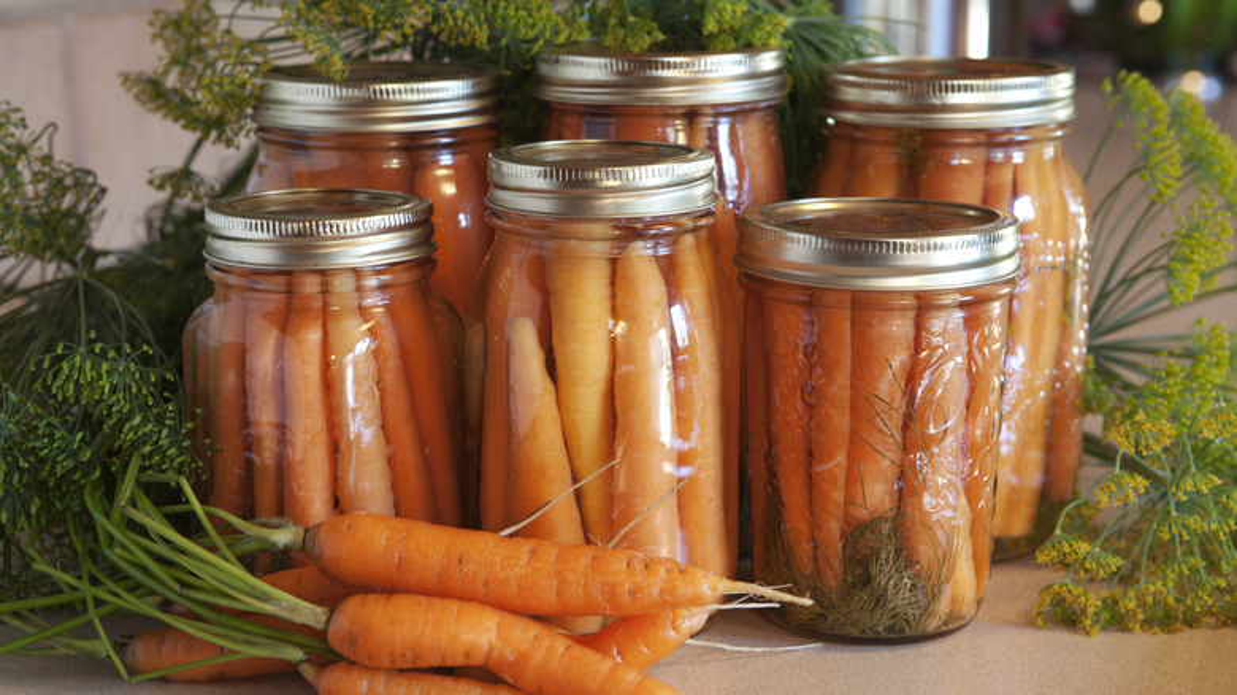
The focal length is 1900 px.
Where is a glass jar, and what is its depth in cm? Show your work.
Pixel: (697, 121)
Opposite edges: (639, 54), (735, 530)
Size in pixels = √((735 − 639)² + (530 − 54)²) = 486 px
Actual size ≈ 17.0 cm
Depth = focal length × actual size ÷ size in pixels = 1900 × 17.0 ÷ 486 = 66.5 cm
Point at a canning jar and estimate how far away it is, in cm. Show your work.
Pixel: (999, 172)
Opposite edges: (928, 62), (1071, 495)
Size in pixels = √((1071 − 928)² + (495 − 62)²) = 456 px
Actual size ≈ 16.1 cm
Depth = focal length × actual size ÷ size in pixels = 1900 × 16.1 ÷ 456 = 67.1 cm
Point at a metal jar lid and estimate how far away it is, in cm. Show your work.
Pixel: (879, 243)
Opposite edges: (739, 240), (1015, 246)
Size in pixels = √((1015 − 739)² + (246 − 240)²) = 276 px
Actual size ≈ 8.7 cm
Depth = focal length × actual size ÷ size in pixels = 1900 × 8.7 ÷ 276 = 59.9 cm
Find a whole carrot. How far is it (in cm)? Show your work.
Pixel: (503, 567)
Opposite edges: (251, 533), (808, 600)
Size in pixels = √((808 − 251)² + (600 − 533)²) = 561 px
Actual size ≈ 17.4 cm
Depth = focal length × actual size ÷ size in pixels = 1900 × 17.4 ÷ 561 = 58.9 cm
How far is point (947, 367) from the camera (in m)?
0.604
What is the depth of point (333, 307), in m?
0.602
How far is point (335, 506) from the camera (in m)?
0.610
